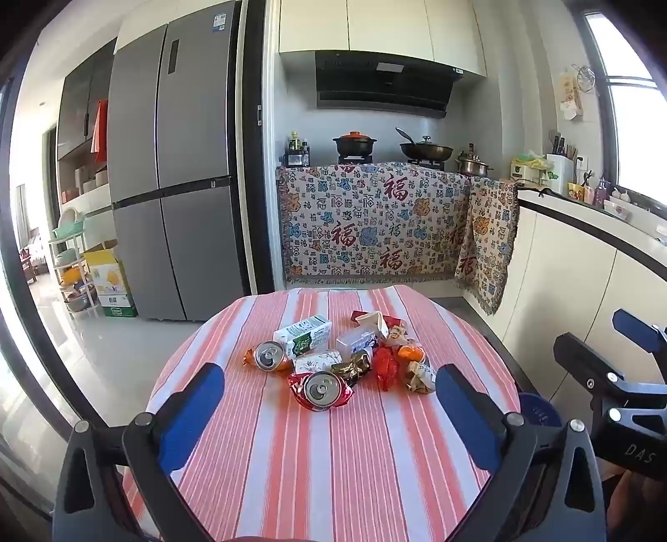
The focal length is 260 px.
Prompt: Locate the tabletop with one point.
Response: column 333, row 467

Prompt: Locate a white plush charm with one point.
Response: There isn't a white plush charm in this view.

